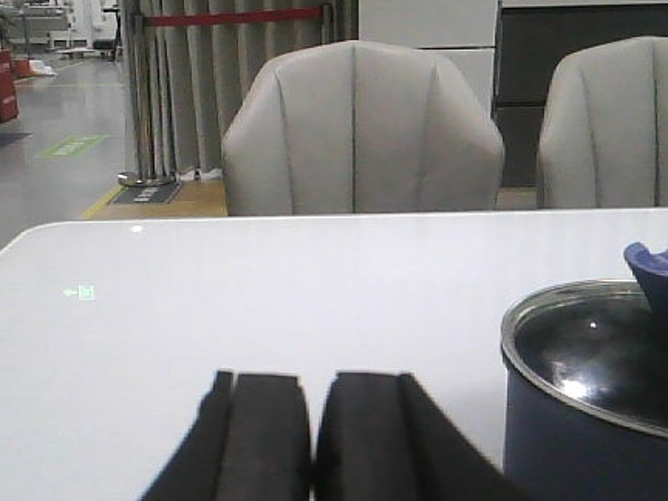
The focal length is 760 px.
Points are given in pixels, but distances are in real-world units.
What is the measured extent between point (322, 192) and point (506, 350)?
98.9cm

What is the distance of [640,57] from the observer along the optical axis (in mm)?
1345

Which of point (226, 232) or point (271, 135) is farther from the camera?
point (271, 135)

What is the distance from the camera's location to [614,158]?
1.318m

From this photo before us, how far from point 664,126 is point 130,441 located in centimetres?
116.2

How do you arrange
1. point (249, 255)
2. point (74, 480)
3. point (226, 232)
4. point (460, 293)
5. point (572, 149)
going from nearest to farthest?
point (74, 480) → point (460, 293) → point (249, 255) → point (226, 232) → point (572, 149)

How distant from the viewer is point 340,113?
134.8 cm

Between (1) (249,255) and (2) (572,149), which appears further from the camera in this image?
(2) (572,149)

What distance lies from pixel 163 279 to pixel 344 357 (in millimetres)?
239

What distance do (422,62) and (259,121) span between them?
31.6cm

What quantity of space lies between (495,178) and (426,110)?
0.174 metres

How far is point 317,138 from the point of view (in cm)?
133.4

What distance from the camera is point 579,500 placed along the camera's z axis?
349 millimetres

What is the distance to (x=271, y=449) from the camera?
9.3 centimetres

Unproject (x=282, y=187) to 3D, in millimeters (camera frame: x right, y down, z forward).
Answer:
(-90, -108, 1307)

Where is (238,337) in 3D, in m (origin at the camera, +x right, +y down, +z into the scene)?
(-0.076, 0.069, 0.601)

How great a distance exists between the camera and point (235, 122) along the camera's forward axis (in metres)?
1.263

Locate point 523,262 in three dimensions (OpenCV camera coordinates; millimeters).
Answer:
(187, 11, 753)

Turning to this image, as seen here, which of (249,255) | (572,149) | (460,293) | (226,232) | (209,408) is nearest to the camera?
(209,408)

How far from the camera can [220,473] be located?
0.087 m

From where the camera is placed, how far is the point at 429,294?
2.234 ft

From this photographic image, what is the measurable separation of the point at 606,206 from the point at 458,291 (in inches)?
29.26

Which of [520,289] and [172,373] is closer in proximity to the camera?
[172,373]
